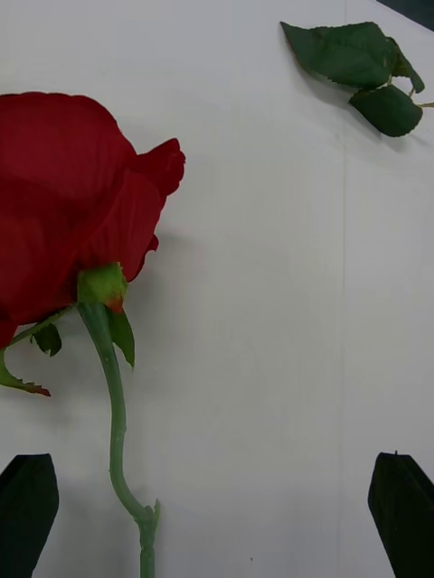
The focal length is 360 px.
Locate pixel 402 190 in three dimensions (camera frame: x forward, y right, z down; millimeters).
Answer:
(231, 123, -65)

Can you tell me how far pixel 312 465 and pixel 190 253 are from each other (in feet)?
0.388

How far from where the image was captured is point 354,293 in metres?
0.200

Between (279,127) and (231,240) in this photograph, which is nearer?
(231,240)

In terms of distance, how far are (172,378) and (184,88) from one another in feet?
0.497

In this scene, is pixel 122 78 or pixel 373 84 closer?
pixel 122 78

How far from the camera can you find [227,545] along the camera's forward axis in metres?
0.149

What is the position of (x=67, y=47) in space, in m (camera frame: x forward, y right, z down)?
(0.171, -0.072, -0.119)

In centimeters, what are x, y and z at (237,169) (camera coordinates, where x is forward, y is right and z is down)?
(19.0, 1.2, -6.5)

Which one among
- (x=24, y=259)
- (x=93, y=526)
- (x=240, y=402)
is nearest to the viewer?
(x=24, y=259)

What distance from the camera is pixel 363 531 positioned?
0.172m

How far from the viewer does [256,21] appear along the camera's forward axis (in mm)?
218

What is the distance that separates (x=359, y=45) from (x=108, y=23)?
14.3 cm

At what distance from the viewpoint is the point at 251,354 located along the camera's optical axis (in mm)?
171

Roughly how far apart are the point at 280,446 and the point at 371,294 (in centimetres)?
10.0

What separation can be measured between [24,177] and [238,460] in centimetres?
13.9

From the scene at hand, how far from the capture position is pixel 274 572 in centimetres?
15.4

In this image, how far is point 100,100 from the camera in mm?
171

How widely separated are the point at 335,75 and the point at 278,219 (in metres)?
0.099

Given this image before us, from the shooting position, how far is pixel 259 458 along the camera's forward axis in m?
0.162

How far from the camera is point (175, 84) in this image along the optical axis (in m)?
0.188

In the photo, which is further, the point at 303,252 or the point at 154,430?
the point at 303,252

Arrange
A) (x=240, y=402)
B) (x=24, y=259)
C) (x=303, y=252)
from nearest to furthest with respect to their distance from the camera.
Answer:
1. (x=24, y=259)
2. (x=240, y=402)
3. (x=303, y=252)
